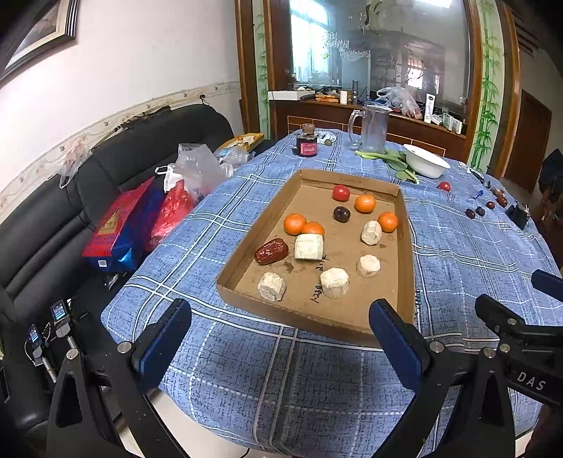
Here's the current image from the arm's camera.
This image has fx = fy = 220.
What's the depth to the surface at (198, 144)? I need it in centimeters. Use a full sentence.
In this image, the depth of the surface at (198, 144) is roughly 90 centimeters.
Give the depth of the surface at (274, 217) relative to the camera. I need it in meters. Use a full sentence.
The depth of the surface at (274, 217) is 0.34 meters.
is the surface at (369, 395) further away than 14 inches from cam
no
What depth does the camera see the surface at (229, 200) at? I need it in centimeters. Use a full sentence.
Along the camera's viewing axis, the surface at (229, 200) is 39 centimeters out.
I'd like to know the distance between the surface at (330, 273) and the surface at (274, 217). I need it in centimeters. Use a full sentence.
Measured in 3D, the distance from the surface at (330, 273) to the surface at (274, 217) is 14 centimeters.
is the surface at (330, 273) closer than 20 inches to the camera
yes
